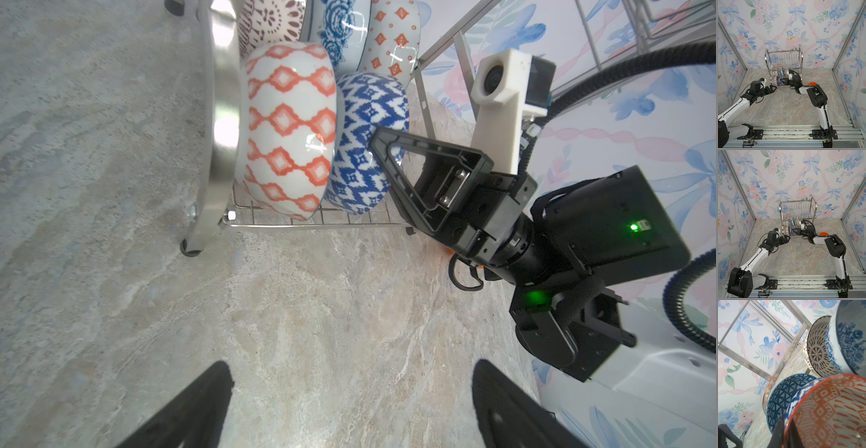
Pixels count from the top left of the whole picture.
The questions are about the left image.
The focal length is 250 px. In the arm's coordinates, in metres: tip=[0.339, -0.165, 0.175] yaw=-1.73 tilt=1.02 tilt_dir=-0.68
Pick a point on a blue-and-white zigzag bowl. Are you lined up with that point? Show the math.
Blue-and-white zigzag bowl: pixel (364, 150)
Spot straight below the gripper: (232, 348)
Offset right in the picture: about 0.033 m
Offset up in the picture: about 0.125 m
Picture right, in the arm's axes = (cos(yaw), sin(yaw)) = (cos(-1.73), sin(-1.73)) = (-0.159, -0.987)
Picture up, in the arm's axes = (-sin(yaw), cos(yaw)) = (0.987, -0.159)
Move = offset right * picture right + offset up * picture up = 0.033 * (-0.159, -0.987) + 0.125 * (0.987, -0.159) = (0.118, -0.052) m
Target = tip + move = (0.339, -0.165) + (0.118, -0.052) = (0.457, -0.217) m
Length of the move = sqrt(0.118^2 + (-0.052)^2) = 0.129 m
Lined up (within 0.02 m)? 0.129 >= 0.02, so no
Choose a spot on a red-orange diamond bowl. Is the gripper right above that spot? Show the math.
Red-orange diamond bowl: pixel (286, 128)
Spot straight below the gripper: (232, 348)
Offset right in the picture: about -0.027 m (measured parallel to the ground, though from here the point appears right of the landing spot)
Offset up in the picture: about 0.108 m
Picture right, in the arm's axes = (cos(yaw), sin(yaw)) = (cos(-1.73), sin(-1.73)) = (-0.159, -0.987)
Picture up, in the arm's axes = (-sin(yaw), cos(yaw)) = (0.987, -0.159)
Move = offset right * picture right + offset up * picture up = -0.027 * (-0.159, -0.987) + 0.108 * (0.987, -0.159) = (0.111, 0.009) m
Target = tip + move = (0.339, -0.165) + (0.111, 0.009) = (0.450, -0.156) m
Length of the move = sqrt(0.111^2 + 0.009^2) = 0.111 m
Lined up (within 0.02 m)? 0.111 >= 0.02, so no
